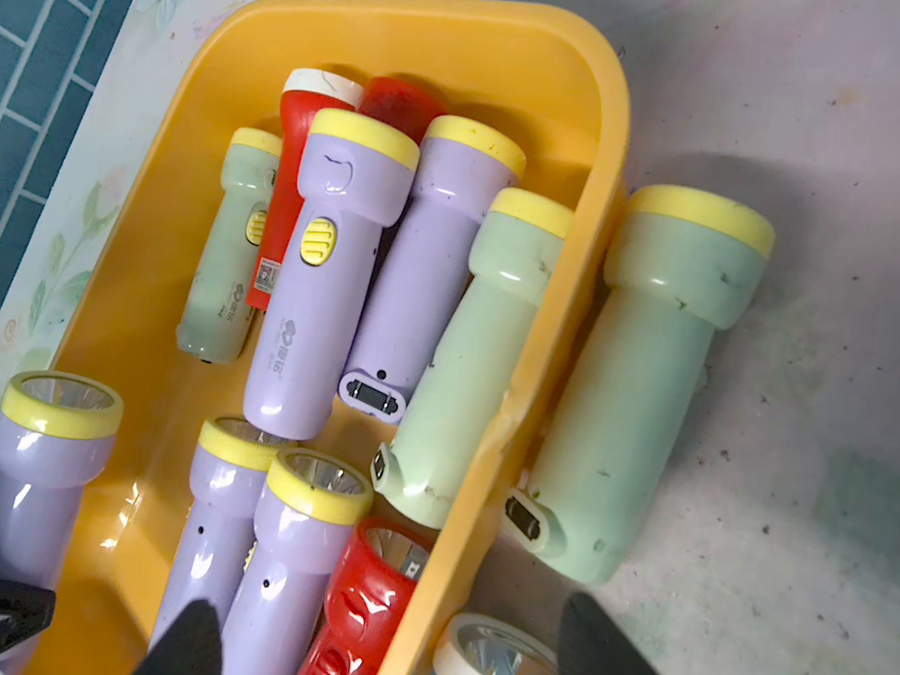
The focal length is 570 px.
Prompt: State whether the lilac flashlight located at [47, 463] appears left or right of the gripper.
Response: Left

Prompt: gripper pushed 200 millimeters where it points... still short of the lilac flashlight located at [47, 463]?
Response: No

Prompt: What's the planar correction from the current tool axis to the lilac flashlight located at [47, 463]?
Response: Left 135 millimeters, down 74 millimeters

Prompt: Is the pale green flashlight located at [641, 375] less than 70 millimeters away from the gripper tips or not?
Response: No

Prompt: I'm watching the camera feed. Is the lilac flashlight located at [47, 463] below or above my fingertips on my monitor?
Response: Above

